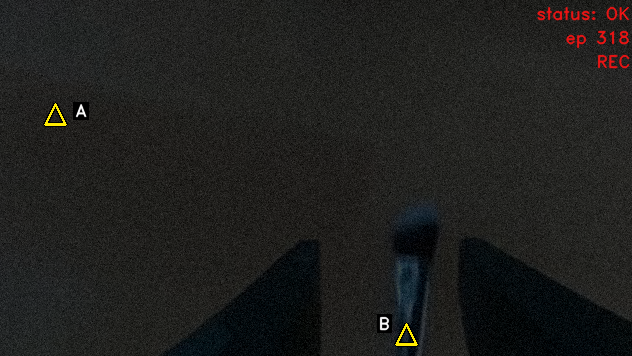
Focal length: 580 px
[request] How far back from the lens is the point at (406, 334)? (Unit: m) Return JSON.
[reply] {"value_m": 0.142}
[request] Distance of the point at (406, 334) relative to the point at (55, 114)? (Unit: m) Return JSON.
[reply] {"value_m": 0.101}
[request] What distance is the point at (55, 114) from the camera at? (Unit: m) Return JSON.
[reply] {"value_m": 0.141}
